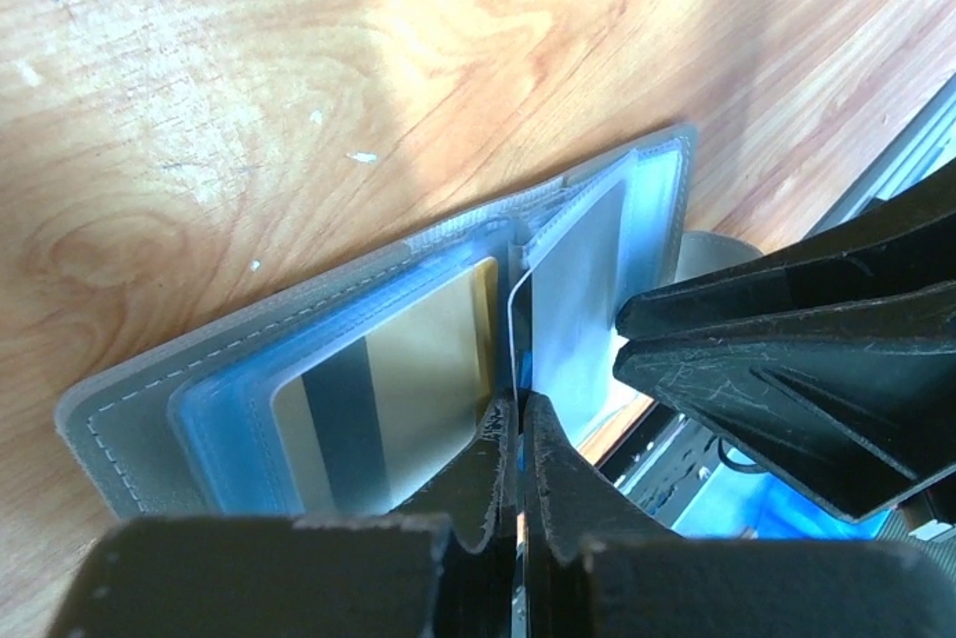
Q1. What's the horizontal offset of the card holder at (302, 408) from the tool tip in this view, in millimetres?
A1. Left by 35 millimeters.

